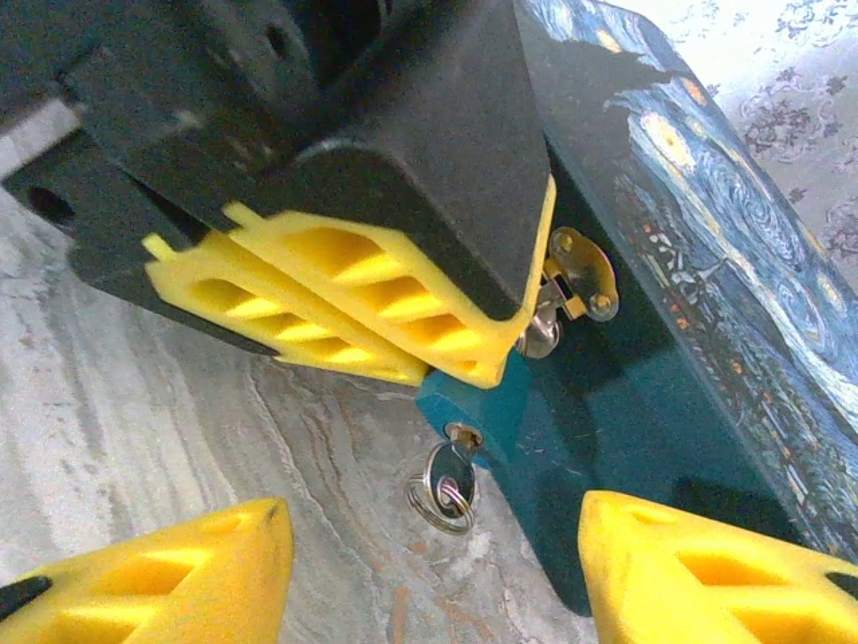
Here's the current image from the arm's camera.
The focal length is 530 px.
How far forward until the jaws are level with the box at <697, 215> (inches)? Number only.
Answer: 2.7
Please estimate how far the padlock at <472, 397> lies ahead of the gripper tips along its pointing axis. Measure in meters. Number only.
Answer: 0.016
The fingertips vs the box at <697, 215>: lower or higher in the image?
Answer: lower
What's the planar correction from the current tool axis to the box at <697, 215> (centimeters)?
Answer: 7.1 right, 3.8 up
